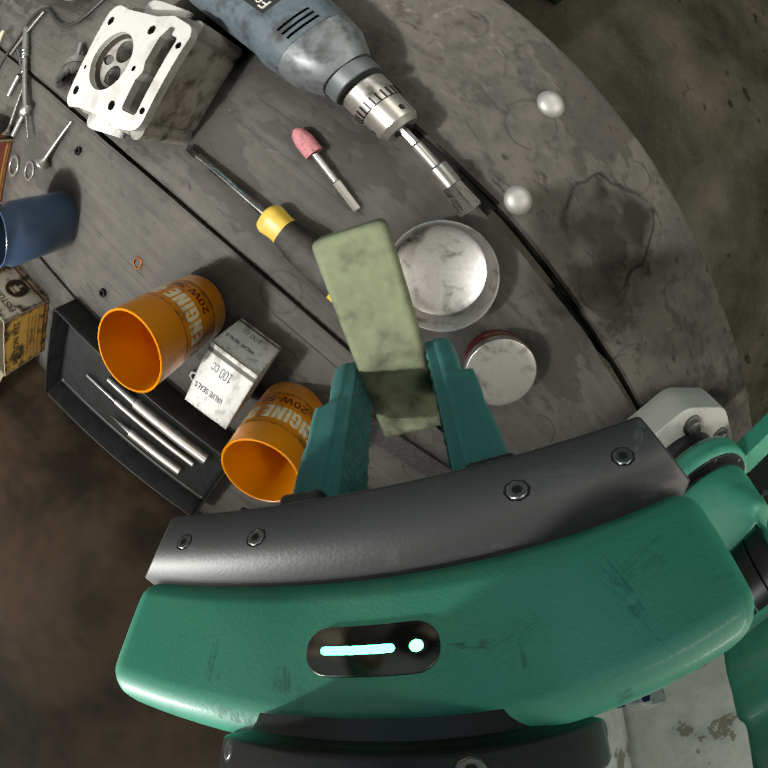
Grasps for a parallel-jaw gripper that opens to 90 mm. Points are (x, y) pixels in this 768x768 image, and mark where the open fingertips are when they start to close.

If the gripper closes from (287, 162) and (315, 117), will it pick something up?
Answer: Yes

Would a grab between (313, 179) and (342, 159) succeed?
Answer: Yes

